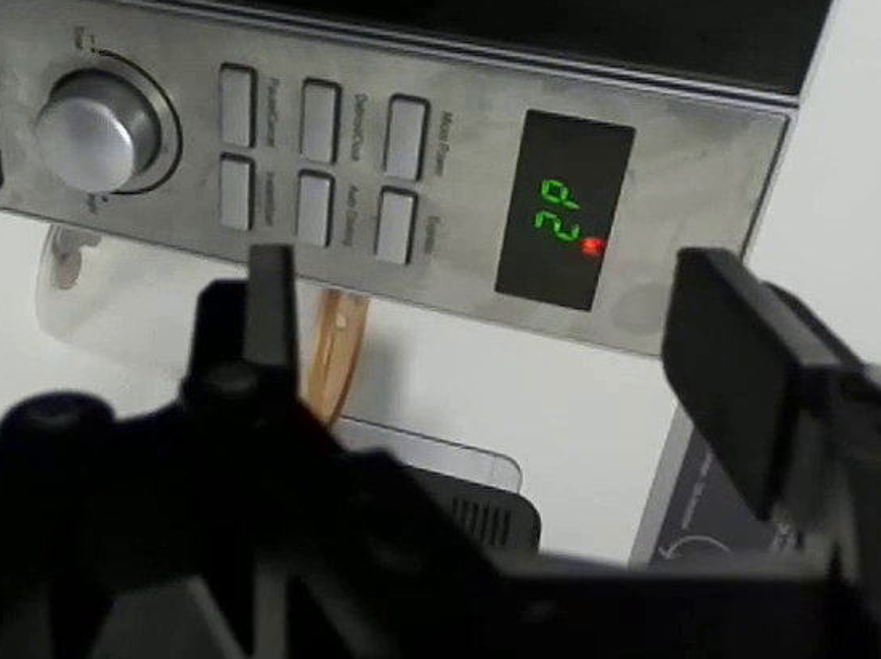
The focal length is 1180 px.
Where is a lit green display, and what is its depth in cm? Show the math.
Location: (567, 206)
Endpoints: (511, 200), (613, 220)
Size in the image = √((613 − 511)² + (220 − 200)²) = 104 px
Real size ≈ 2.4 cm
Depth = focal length × real size ÷ size in the image = 1180 × 2.4 ÷ 104 = 27.2 cm
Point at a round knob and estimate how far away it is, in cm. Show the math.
Location: (98, 135)
Endpoints: (50, 89), (144, 174)
Size in the image = √((144 − 50)² + (174 − 89)²) = 127 px
Real size ≈ 3.3 cm
Depth = focal length × real size ÷ size in the image = 1180 × 3.3 ÷ 127 = 30.7 cm
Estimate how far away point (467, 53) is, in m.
0.267
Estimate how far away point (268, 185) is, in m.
0.312
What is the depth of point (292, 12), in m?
0.278
